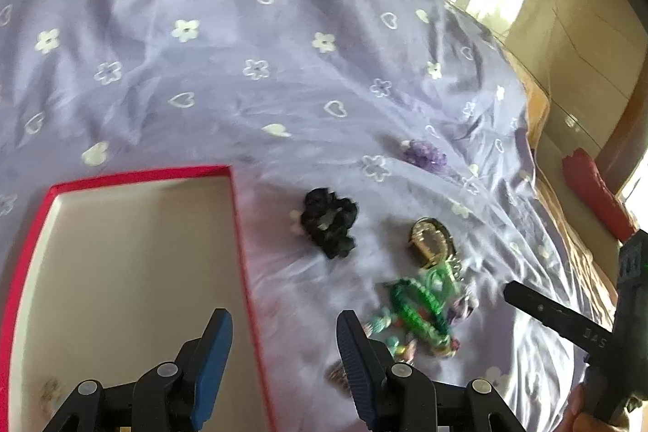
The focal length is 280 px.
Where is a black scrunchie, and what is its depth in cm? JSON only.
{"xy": [328, 216], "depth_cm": 26.7}
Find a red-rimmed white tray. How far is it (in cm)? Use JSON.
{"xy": [126, 267], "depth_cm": 21.8}
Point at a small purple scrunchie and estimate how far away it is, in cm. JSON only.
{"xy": [422, 154], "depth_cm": 39.0}
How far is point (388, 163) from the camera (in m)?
0.364
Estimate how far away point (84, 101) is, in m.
0.298
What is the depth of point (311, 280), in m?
0.247
